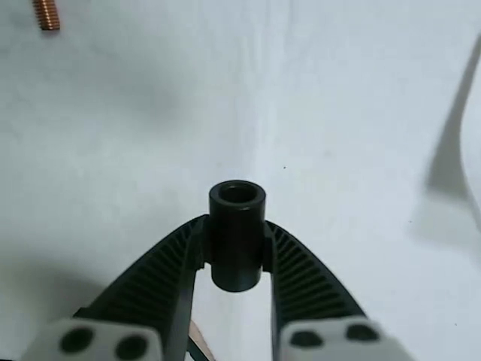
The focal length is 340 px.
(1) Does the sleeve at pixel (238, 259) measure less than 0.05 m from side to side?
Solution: yes
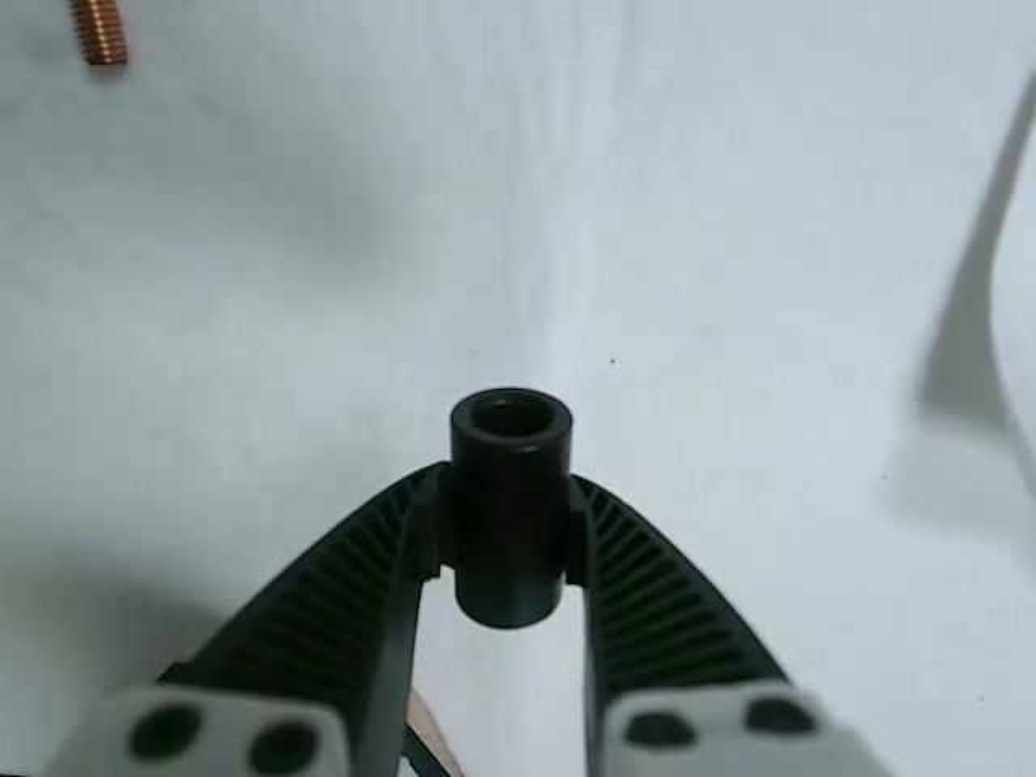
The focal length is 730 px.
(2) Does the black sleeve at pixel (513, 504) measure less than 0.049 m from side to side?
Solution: yes
